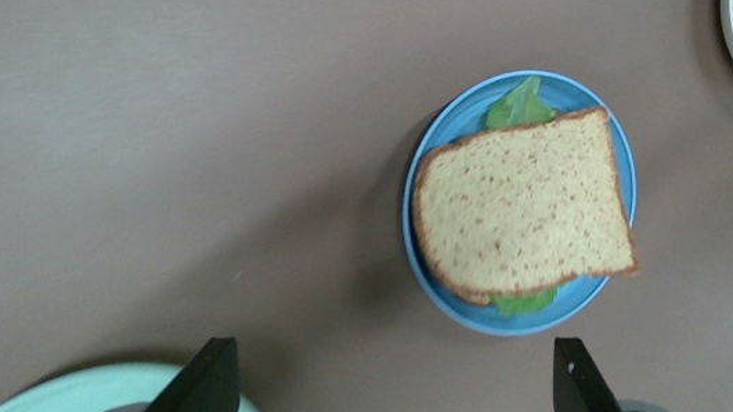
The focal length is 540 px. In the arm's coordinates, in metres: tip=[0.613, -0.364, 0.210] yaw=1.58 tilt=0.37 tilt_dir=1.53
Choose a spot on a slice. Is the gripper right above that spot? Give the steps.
Slice: at (517, 208)
Where the gripper would land: (304, 207)
Error right in the picture ≈ 0.133 m
Error up in the picture ≈ -0.001 m
Picture right, in the arm's axes = (cos(yaw), sin(yaw)) = (cos(1.58), sin(1.58)) = (-0.009, 1.000)
Picture up, in the arm's axes = (-sin(yaw), cos(yaw)) = (-1.000, -0.009)
Move = error right × picture right + error up × picture up = 0.133 × (-0.009, 1.000) + (-0.001) × (-1.000, -0.009) = (0.000, 0.133) m
Goal = tip + move = (0.613, -0.364) + (0.000, 0.133) = (0.613, -0.231) m
Distance to move = √(0.000² + 0.133²) = 0.133 m
Lined up (within 0.02 m)? 0.133 ≥ 0.02, so no
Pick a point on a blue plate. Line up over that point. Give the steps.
Blue plate: at (462, 118)
Where the gripper would land: (304, 207)
Error right in the picture ≈ 0.117 m
Error up in the picture ≈ 0.057 m
Picture right, in the arm's axes = (cos(yaw), sin(yaw)) = (cos(1.58), sin(1.58)) = (-0.009, 1.000)
Picture up, in the arm's axes = (-sin(yaw), cos(yaw)) = (-1.000, -0.009)
Move = error right × picture right + error up × picture up = 0.117 × (-0.009, 1.000) + 0.057 × (-1.000, -0.009) = (-0.058, 0.116) m
Goal = tip + move = (0.613, -0.364) + (-0.058, 0.116) = (0.555, -0.248) m
Distance to move = √((-0.058)² + 0.116²) = 0.130 m
Lined up before moving (within 0.02 m)? 0.130 ≥ 0.02, so no
